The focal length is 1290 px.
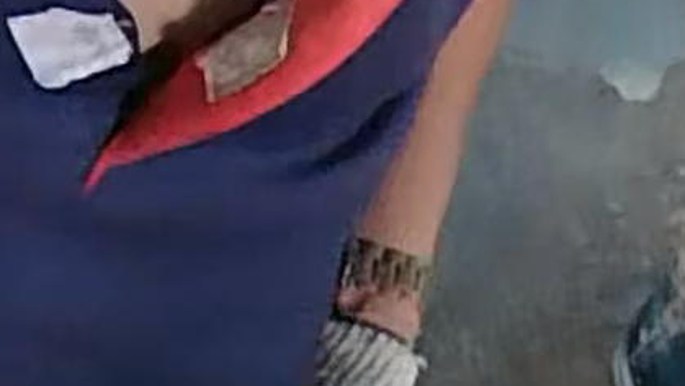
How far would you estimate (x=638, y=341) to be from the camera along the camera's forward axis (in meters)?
1.567

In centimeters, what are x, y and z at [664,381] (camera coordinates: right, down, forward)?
(37.6, 22.2, 153.6)

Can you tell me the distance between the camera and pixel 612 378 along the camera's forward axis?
1609mm

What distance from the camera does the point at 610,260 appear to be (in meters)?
1.719

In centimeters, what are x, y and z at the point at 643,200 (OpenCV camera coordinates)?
(40.3, 1.1, 176.8)

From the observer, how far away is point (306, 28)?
25.1 cm

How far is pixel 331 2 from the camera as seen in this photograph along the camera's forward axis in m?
0.246

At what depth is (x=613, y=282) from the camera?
5.599ft

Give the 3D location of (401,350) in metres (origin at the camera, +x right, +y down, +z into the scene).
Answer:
(0.021, 0.058, 0.474)

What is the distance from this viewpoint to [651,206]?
1.765 m

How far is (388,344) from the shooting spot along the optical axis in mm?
472

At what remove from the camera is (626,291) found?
1698mm
